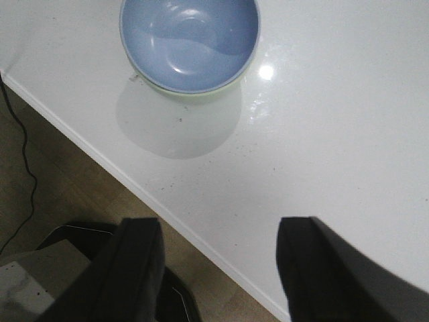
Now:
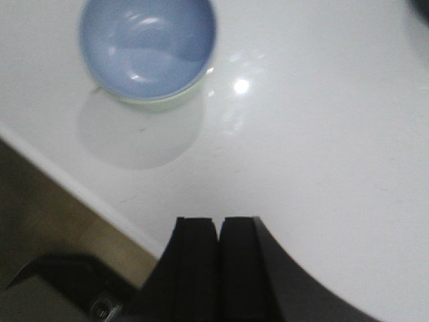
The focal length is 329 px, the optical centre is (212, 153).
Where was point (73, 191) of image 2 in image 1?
[115, 177]
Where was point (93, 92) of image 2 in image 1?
[132, 80]
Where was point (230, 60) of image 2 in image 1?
[267, 52]
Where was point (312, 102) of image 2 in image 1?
[349, 99]
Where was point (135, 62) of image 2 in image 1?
[174, 53]
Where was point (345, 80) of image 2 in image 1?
[384, 77]
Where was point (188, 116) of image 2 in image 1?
[224, 109]
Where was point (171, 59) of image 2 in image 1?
[210, 51]
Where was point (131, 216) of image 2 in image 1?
[168, 203]
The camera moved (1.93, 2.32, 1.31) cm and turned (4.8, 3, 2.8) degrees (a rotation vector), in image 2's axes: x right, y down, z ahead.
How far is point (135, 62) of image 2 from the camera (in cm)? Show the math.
In image 1: (174, 53)
Lens distortion: small
Corrected for the turn = (174, 53) rotated by (-4.8, -3, -2.8) degrees = (153, 84)
Parallax in y = 84 - 62 = 22 px
Pixels from centre = 84 - 153 = -69 px
Depth = (focal length * move down - pixels from centre * move ahead) / parallax = (329 * 2.32 - (-69) * 1.31) / 22 = (763.28 - (-90.39)) / 22 = 853.67 / 22 = 38.8 cm
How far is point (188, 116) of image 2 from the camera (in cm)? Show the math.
In image 1: (224, 109)
Lens distortion: small
Corrected for the turn = (224, 109) rotated by (-4.8, -3, -2.8) degrees = (205, 137)
Parallax in y = 137 - 116 = 21 px
Pixels from centre = 137 - 153 = -16 px
Depth = (focal length * move down - pixels from centre * move ahead) / parallax = (329 * 2.32 - (-16) * 1.31) / 21 = (763.28 - (-20.96)) / 21 = 784.24 / 21 = 37.3 cm
